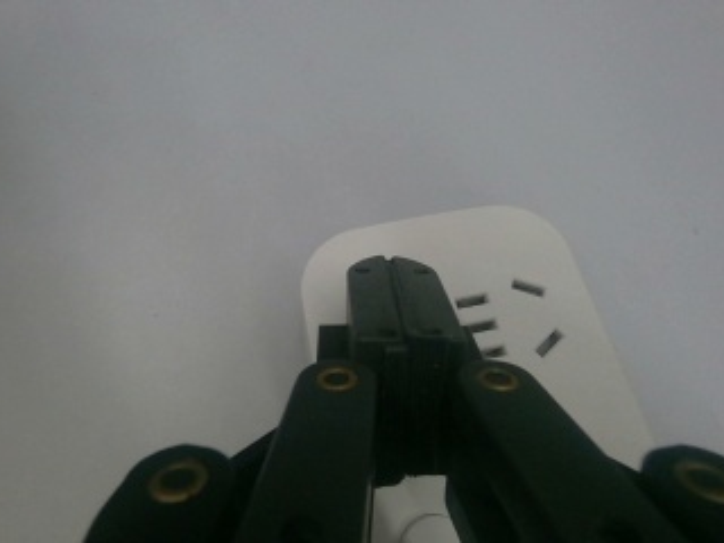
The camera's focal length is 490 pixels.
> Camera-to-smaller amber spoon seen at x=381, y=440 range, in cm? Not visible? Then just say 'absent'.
absent
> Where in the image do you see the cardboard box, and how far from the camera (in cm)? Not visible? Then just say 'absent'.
absent
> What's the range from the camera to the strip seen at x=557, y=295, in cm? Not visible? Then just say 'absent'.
12 centimetres
